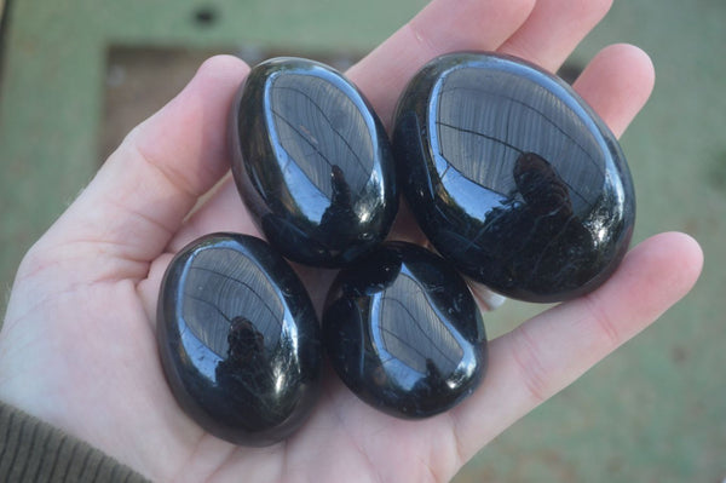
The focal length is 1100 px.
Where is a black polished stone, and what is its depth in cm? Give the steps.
Pixel: (512, 176)
Endpoints: (420, 72), (604, 280)
Size in the image = sqrt((604 - 420)**2 + (280 - 72)**2) = 278 px
Physical size ~ 6.6 cm
Distance = focal length * physical size / size in the image = 1100 * 6.6 / 278 = 26.1 cm
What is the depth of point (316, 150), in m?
0.262
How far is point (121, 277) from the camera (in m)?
0.275
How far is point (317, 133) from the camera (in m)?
0.263
